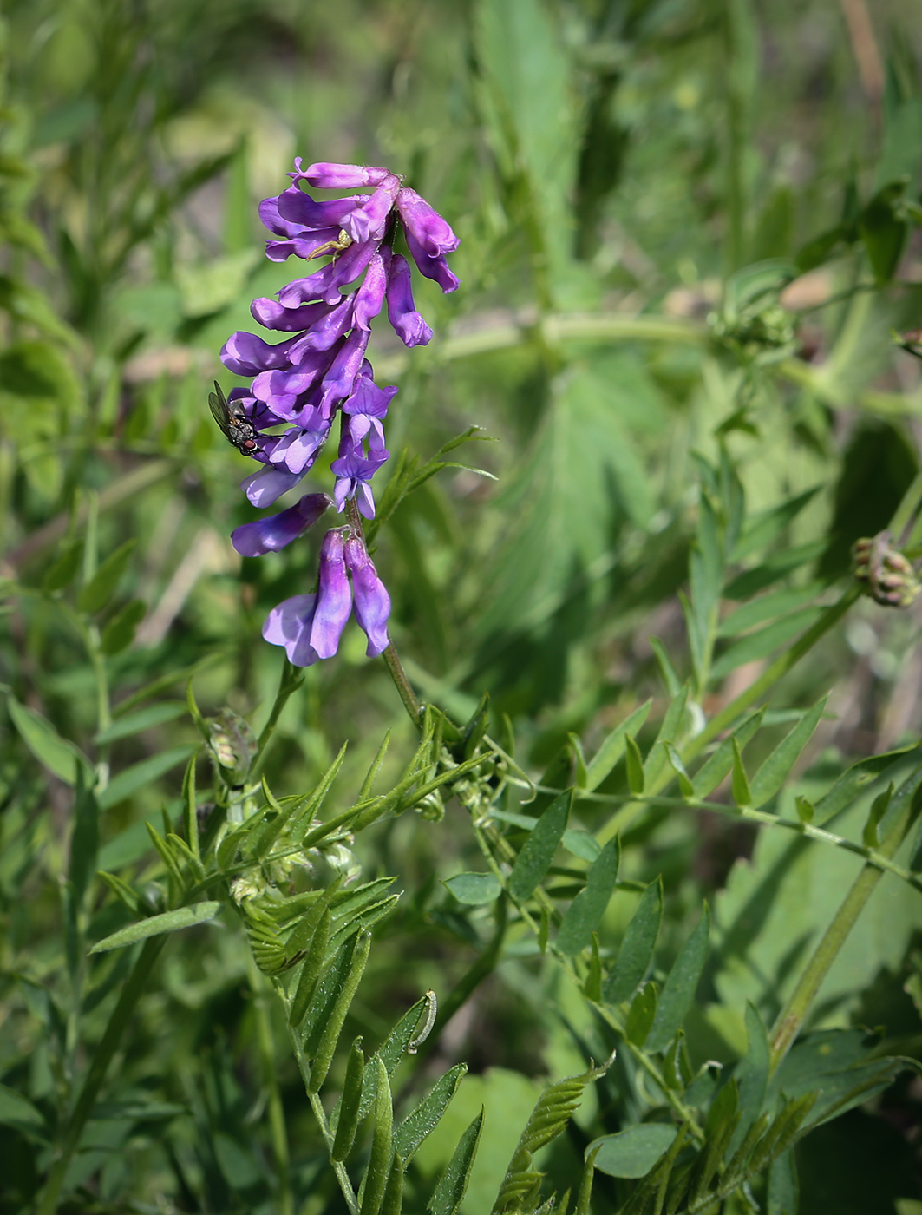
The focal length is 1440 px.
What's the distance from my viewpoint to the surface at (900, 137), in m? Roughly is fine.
0.20
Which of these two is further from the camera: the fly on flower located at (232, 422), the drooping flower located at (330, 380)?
fly on flower
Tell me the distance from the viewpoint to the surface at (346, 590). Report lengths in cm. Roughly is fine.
14
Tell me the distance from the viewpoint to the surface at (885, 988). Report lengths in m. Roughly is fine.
0.19
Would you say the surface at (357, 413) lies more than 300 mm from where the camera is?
no
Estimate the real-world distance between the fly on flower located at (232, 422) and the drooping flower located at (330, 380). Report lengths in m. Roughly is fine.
0.03
